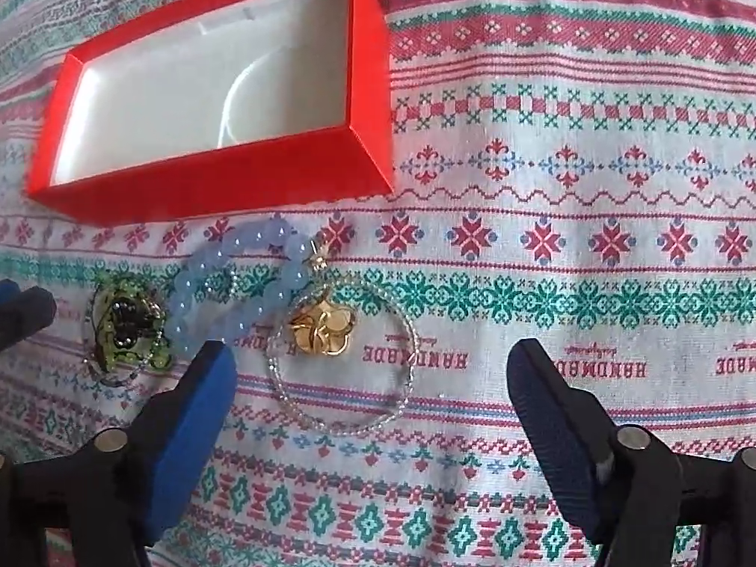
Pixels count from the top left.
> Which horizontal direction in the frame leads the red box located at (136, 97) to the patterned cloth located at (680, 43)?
right
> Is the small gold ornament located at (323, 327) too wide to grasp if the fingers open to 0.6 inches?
Yes.
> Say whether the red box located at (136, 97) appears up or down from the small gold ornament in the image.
up
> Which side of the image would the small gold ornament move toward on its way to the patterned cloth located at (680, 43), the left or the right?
right
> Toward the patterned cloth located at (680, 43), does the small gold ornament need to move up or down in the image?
up
